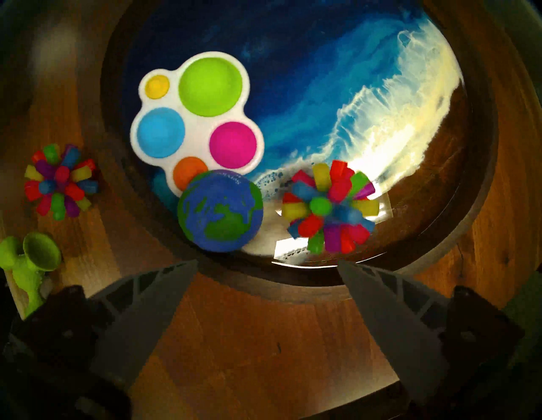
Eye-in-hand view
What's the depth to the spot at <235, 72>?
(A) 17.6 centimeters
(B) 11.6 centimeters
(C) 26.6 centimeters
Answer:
(A)
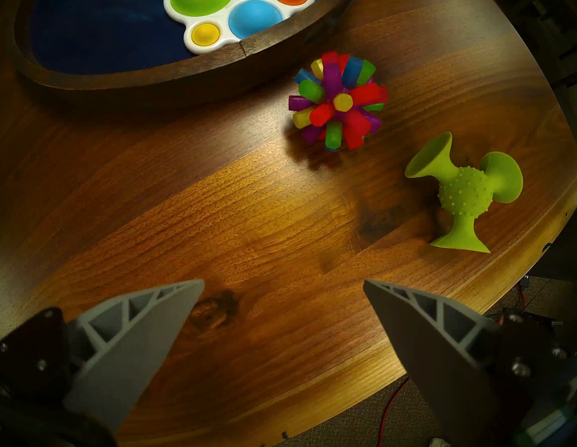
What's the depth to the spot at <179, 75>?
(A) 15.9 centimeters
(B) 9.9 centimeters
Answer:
(A)
